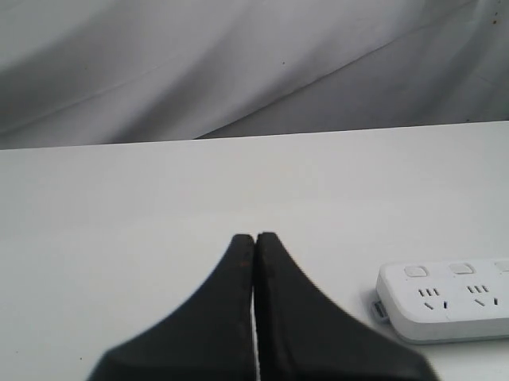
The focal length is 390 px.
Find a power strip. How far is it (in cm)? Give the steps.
Position in the image: (451, 301)
Edges: (440, 262), (444, 341)
Size in the image = √((444 − 440)² + (341 − 262)²) = 79 px
Real size ≈ 6.8 cm
Depth = focal length × real size / size in the image = 390 × 6.8 / 79 = 33.6 cm
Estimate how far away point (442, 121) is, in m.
1.052
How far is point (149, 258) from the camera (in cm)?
42.1
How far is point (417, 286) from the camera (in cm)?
32.4
